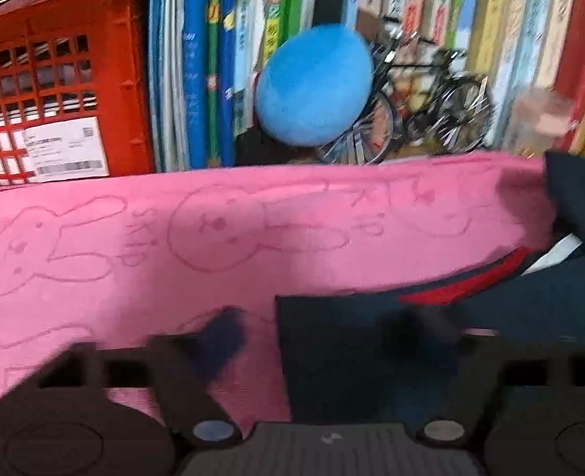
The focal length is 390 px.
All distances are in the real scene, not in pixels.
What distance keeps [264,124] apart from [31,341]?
6.67 inches

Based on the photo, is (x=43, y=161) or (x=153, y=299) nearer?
(x=153, y=299)

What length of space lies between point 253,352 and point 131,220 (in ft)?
0.345

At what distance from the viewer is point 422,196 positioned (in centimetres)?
23.2

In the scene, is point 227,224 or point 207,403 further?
point 227,224

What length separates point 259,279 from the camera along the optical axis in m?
0.178

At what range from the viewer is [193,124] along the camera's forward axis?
0.762ft

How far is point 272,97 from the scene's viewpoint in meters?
0.205

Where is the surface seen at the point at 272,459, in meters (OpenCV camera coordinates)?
(-0.004, 0.035, 0.055)

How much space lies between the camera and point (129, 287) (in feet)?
0.555

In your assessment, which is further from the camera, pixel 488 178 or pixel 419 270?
pixel 488 178

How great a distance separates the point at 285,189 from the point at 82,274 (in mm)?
123

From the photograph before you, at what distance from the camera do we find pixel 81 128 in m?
0.208

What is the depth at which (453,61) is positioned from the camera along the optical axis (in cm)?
26.5

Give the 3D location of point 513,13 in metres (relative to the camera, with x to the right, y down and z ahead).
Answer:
(0.176, -0.182, 0.242)

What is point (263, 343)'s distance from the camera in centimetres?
15.3

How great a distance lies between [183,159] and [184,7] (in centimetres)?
9.5

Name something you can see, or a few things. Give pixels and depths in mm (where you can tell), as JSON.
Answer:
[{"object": "pink towel", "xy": [69, 259], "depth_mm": 180}, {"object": "navy jacket", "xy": [568, 316]}, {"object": "red crate", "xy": [31, 90], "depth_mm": 187}, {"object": "small model bicycle", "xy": [431, 107], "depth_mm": 274}, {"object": "blue plush toy", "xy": [313, 85], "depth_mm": 200}]
